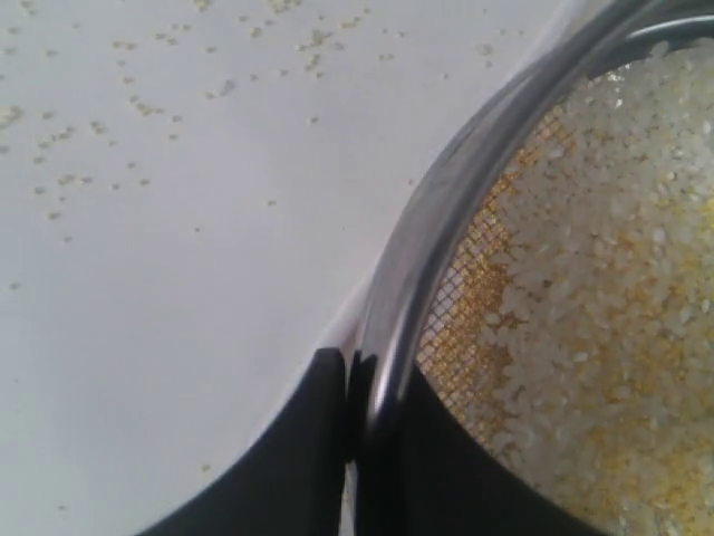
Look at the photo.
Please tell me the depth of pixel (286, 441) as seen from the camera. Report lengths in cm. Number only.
8.0
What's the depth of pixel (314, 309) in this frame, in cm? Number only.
15.2
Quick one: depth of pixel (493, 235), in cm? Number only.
14.5
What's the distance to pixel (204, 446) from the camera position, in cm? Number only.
14.2
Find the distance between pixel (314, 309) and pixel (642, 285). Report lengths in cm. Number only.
8.8
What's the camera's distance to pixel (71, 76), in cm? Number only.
13.5
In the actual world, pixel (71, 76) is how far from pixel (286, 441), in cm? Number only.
10.7
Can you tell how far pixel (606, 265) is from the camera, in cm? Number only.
14.7
